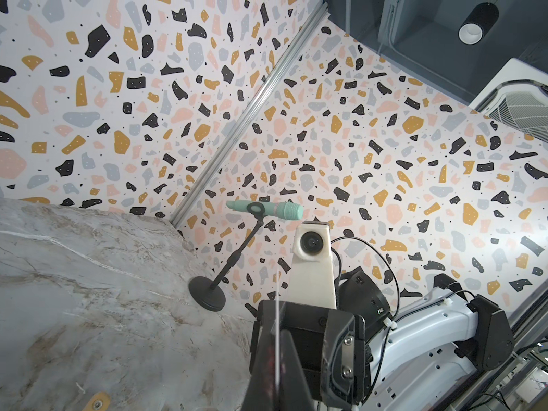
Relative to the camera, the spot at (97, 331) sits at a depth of 363 millimeters.
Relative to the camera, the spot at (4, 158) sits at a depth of 442 millimeters.
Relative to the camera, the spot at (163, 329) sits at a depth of 452 millimeters.
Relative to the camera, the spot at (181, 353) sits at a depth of 436 millimeters.
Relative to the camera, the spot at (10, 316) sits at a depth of 304 millimeters.
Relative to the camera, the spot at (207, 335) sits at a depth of 521 millimeters.
